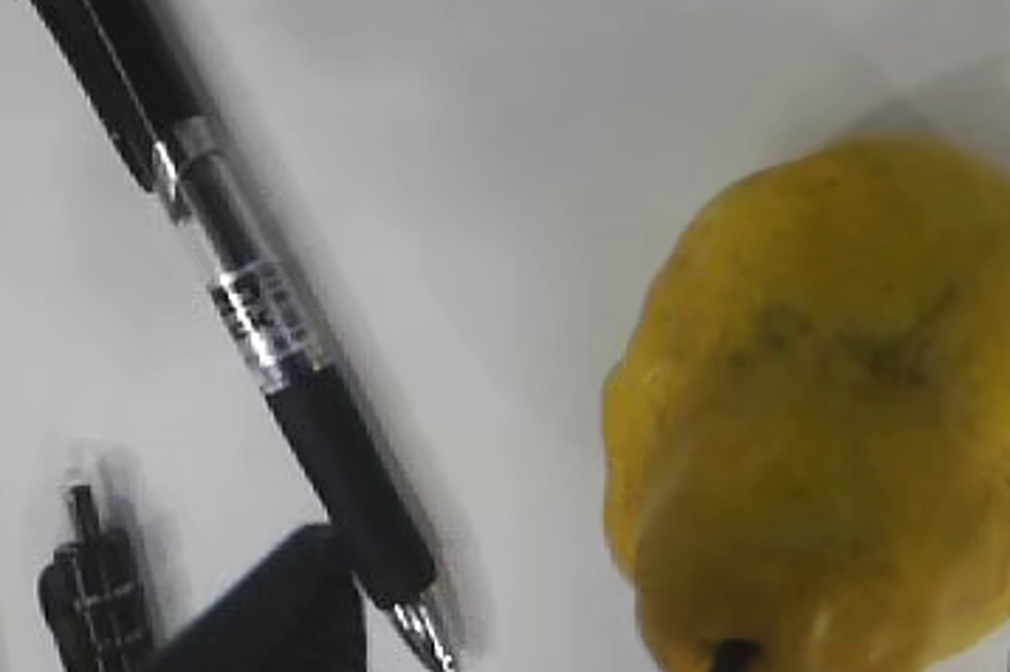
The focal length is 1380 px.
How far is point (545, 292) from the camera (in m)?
0.219
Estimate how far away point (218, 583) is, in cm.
23.0
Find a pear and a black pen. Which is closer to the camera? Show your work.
Pear: at (873, 419), depth ~ 14.9 cm
Black pen: at (210, 252), depth ~ 21.4 cm
Depths: 14.9 < 21.4
Answer: pear
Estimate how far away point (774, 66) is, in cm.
21.1
